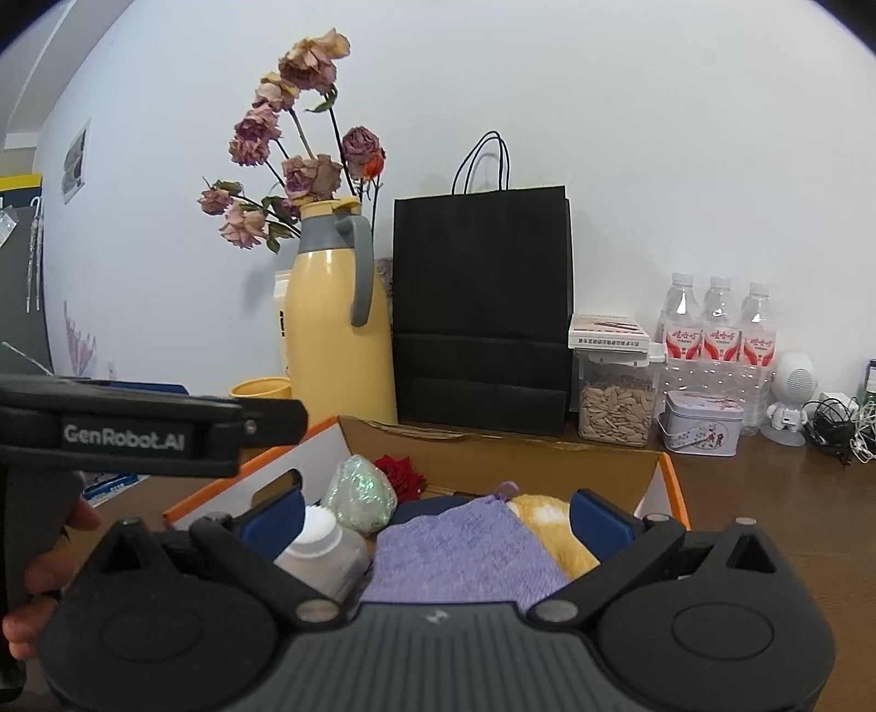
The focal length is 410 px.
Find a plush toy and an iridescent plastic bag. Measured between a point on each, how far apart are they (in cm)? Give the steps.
Plush toy: at (546, 515), depth ≈ 23.1 cm
Iridescent plastic bag: at (360, 495), depth ≈ 30.3 cm
Difference across the image ≈ 12.5 cm
Depth difference = 30.3 - 23.1 = 7.2 cm
Distance = sqrt(difference across the image^2 + depth difference^2) = sqrt(12.5^2 + 7.2^2) = 14.4 cm
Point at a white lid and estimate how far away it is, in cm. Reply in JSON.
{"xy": [321, 535], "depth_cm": 23.6}
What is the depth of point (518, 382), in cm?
53.8
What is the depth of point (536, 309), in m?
0.504
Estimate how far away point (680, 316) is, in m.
0.505
